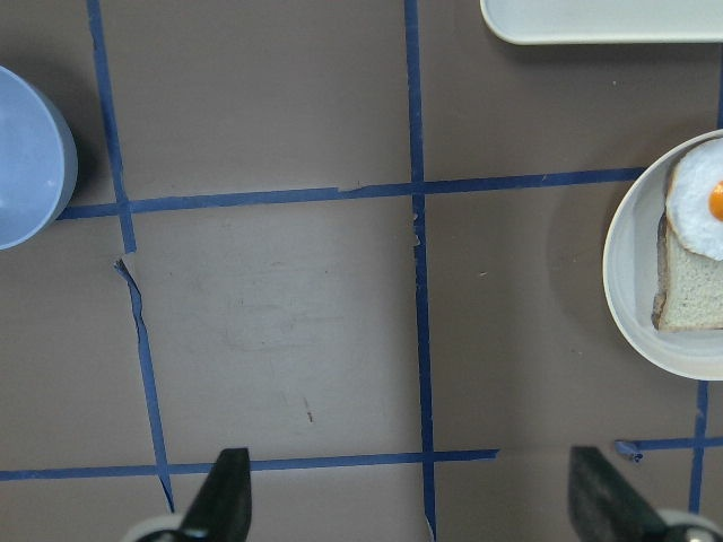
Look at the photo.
Looking at the image, is the bread to the left or to the right of the gripper's fingertips?
Right.
Taking the bread as the starting point, is the fried egg up or down in the frame?
Up.
relative to the plate @ <691, 355>, is the fried egg down or up in the photo
Up.
Are my jaws positioned on the right of the plate @ <691, 355>? Return a boolean.
False
Tell me if the fried egg is on the left or right side of the fingertips as seen in the image.
Right.
